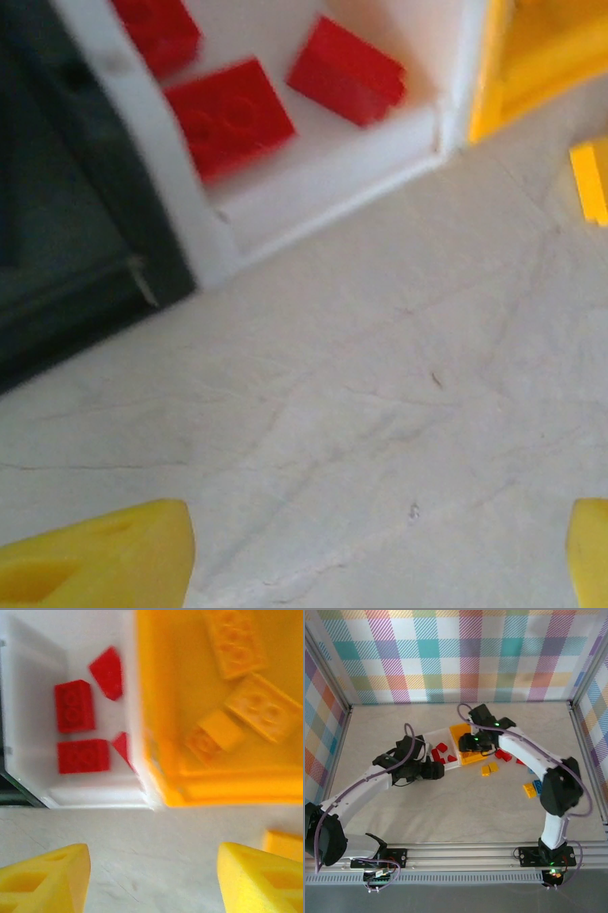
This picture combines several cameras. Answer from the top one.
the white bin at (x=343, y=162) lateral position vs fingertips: 0.012 m left
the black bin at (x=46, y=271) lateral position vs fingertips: 0.117 m left
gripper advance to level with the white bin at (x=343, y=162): 0.125 m
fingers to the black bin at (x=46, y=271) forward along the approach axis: 0.108 m
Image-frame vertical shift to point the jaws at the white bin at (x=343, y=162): up
